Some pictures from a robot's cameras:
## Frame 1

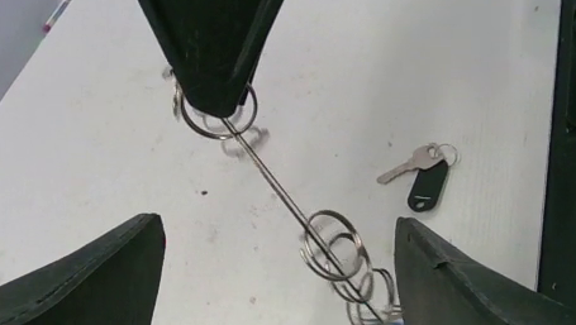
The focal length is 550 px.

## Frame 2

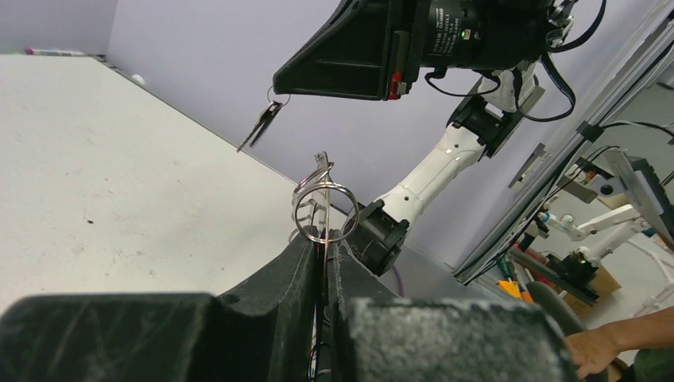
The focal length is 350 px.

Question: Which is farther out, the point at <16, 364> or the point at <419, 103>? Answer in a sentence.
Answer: The point at <419, 103> is deeper.

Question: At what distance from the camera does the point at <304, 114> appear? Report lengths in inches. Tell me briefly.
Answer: Depth: 31.2 inches.

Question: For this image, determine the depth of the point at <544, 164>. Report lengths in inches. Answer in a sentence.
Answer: It's about 27.3 inches away.

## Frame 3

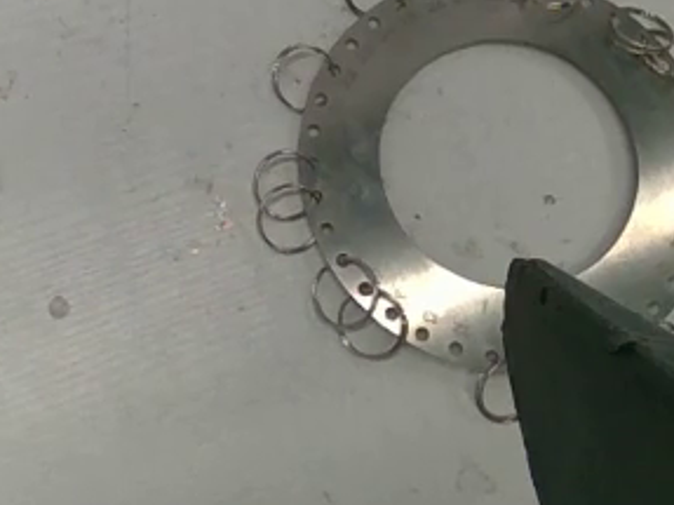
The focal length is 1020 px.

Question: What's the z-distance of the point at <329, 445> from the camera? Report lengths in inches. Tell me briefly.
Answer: Roughly 13.0 inches.

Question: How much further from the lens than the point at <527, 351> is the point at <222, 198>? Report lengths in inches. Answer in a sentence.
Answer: That's about 7.6 inches.

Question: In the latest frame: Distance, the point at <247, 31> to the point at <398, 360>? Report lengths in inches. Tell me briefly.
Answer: 4.8 inches

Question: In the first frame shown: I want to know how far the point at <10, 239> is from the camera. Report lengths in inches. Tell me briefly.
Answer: About 22.7 inches.

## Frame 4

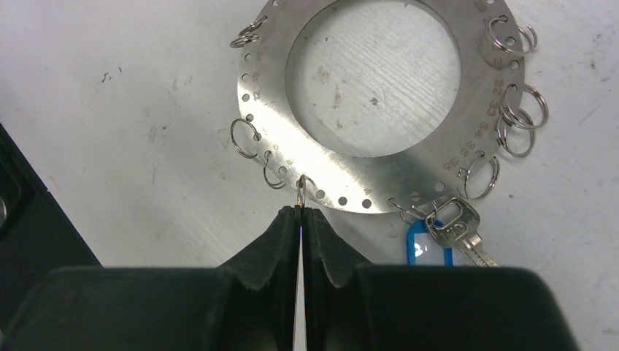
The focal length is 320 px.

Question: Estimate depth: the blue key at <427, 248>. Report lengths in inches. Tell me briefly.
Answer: Looks like 6.4 inches.

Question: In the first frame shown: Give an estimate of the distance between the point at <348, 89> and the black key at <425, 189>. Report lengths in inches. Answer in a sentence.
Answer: I get 5.4 inches.

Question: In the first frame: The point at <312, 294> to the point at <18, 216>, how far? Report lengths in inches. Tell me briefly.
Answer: Around 14.6 inches.

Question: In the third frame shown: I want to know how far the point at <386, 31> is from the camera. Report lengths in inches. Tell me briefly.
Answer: Approximately 13.8 inches.

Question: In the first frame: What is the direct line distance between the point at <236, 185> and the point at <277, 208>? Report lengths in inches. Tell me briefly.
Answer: Best guess: 2.1 inches.

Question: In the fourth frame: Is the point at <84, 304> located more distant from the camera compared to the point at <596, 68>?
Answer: no

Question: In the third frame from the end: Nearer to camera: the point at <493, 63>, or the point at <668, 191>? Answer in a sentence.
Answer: It's the point at <493, 63>.

